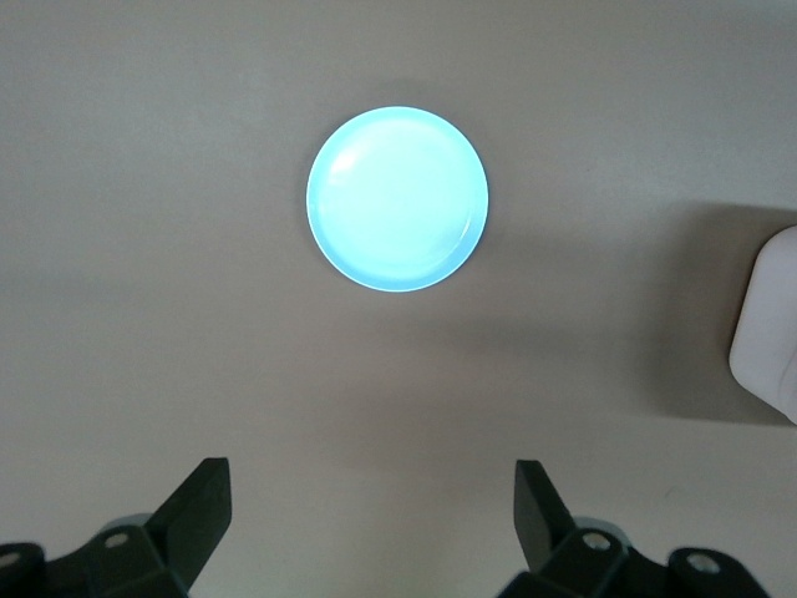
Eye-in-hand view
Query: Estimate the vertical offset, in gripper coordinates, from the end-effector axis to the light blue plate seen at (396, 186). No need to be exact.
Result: Shift 15 cm up.
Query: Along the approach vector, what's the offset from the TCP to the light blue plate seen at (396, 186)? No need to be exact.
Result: Close to 35 cm.
